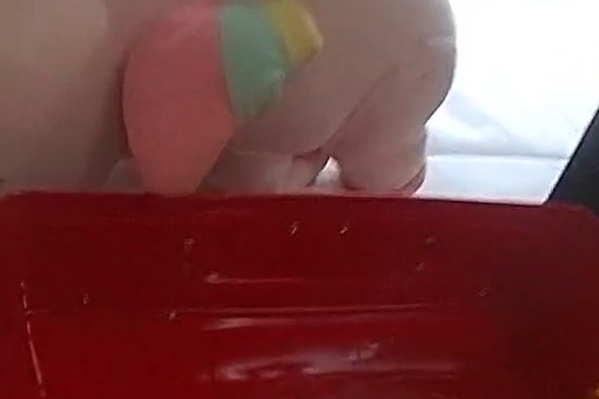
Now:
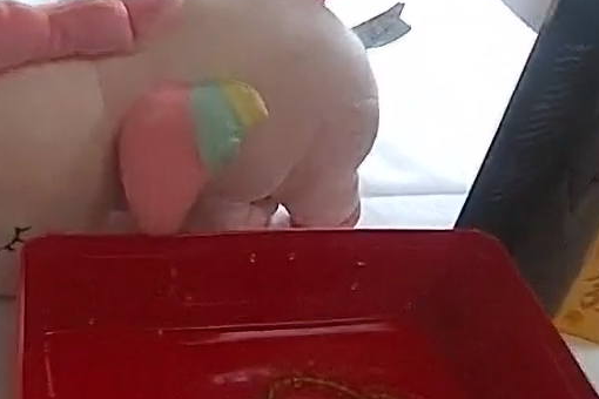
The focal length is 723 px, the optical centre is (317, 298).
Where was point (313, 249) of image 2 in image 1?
[370, 220]
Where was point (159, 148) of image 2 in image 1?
[176, 82]
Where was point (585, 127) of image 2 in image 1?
out of view
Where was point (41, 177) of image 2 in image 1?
[18, 117]
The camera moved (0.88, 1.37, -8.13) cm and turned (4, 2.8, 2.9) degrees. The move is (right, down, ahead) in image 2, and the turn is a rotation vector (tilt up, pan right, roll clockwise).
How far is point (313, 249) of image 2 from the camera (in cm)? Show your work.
Same point in image 1: (370, 220)
Lens distortion: small
Corrected for the turn = (370, 220) rotated by (-4, -2.8, -2.9) degrees = (332, 269)
Parallax in y = 269 − 249 = 20 px
Pixels from centre = 269 − 298 = -29 px
Depth = (focal length × move down − pixels from centre × move ahead) / parallax = (723 × 1.37 − (-29) × (-8.13)) / 20 = (990.51 − 235.77) / 20 = 754.74 / 20 = 37.7 cm
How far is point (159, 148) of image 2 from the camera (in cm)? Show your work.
Same point in image 1: (176, 82)
Lens distortion: too large to triangulate
Estimated depth ≈ 31.8 cm
